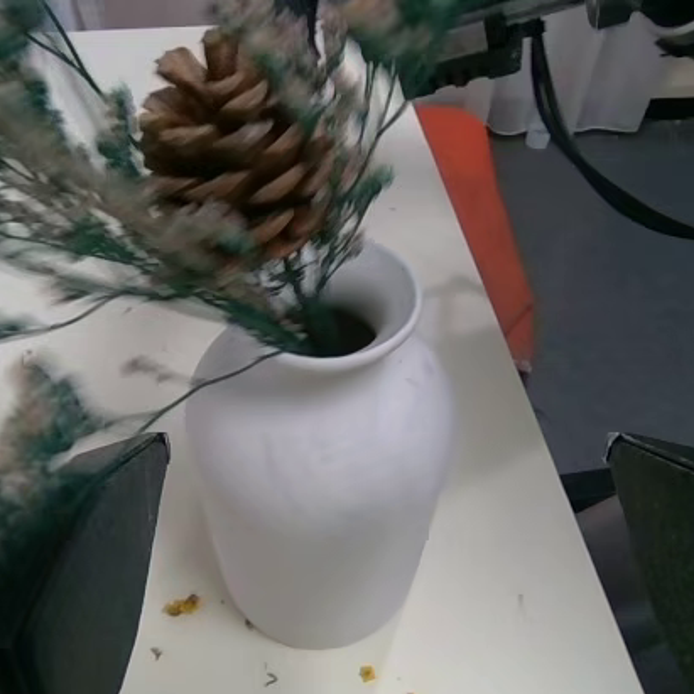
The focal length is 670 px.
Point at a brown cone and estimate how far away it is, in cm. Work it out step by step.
Location: (222, 142)
Edges: (167, 86), (308, 241)
Size in pixels = √((308 - 167)² + (241 - 86)²) = 210 px
True size ≈ 3.6 cm
Depth = focal length × true size / size in pixels = 670 × 3.6 / 210 = 11.5 cm
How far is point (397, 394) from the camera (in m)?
0.166
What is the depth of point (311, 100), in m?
0.111
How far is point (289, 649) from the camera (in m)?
0.240
